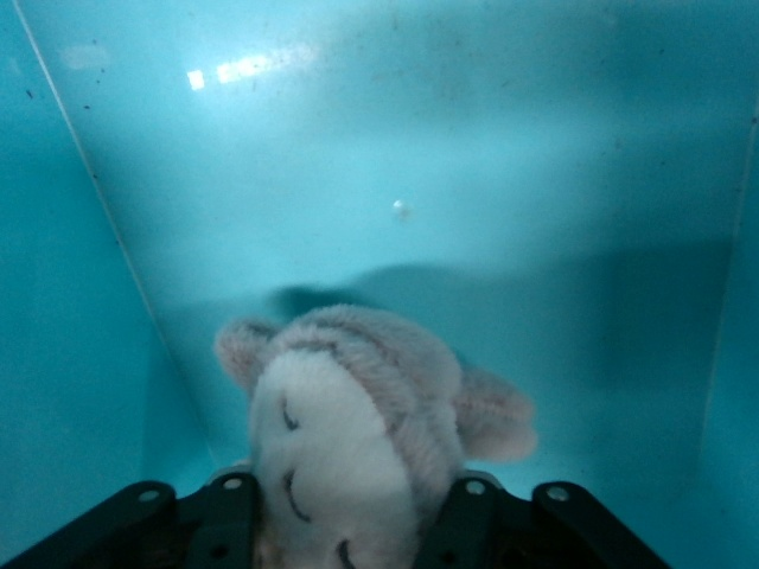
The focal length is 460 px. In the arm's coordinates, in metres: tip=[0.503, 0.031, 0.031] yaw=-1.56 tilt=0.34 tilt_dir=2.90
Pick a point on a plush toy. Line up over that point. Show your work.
Plush toy: at (368, 417)
Going straight down, the gripper lands at: (366, 399)
Offset right in the image ~ 0.011 m
Offset up in the image ~ 0.048 m, after correcting for the viewing angle (in raw pixels, the point is below the landing spot)
Image right, in the arm's axes = (cos(yaw), sin(yaw)) = (cos(-1.56), sin(-1.56)) = (0.011, -1.000)
Image up, in the arm's axes = (-sin(yaw), cos(yaw)) = (1.000, 0.011)
Move = offset right * image right + offset up * image up = 0.011 * (0.011, -1.000) + 0.048 * (1.000, 0.011) = (0.048, -0.010) m
Target = tip + move = (0.503, 0.031) + (0.048, -0.010) = (0.551, 0.021) m
Distance to move = sqrt(0.048**2 + (-0.010)**2) = 0.049 m
Lined up before the move (within 0.02 m)? 0.049 >= 0.02, so no
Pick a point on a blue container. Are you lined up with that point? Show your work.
Blue container: at (523, 177)
Going straight down, the gripper lands at: (366, 399)
Offset right in the image ~ 0.056 m
Offset up in the image ~ 0.095 m
Image right, in the arm's axes = (cos(yaw), sin(yaw)) = (cos(-1.56), sin(-1.56)) = (0.011, -1.000)
Image up, in the arm's axes = (-sin(yaw), cos(yaw)) = (1.000, 0.011)
Move = offset right * image right + offset up * image up = 0.056 * (0.011, -1.000) + 0.095 * (1.000, 0.011) = (0.096, -0.055) m
Target = tip + move = (0.503, 0.031) + (0.096, -0.055) = (0.599, -0.024) m
Distance to move = sqrt(0.096**2 + (-0.055)**2) = 0.111 m
Lined up (within 0.02 m)? 0.111 >= 0.02, so no
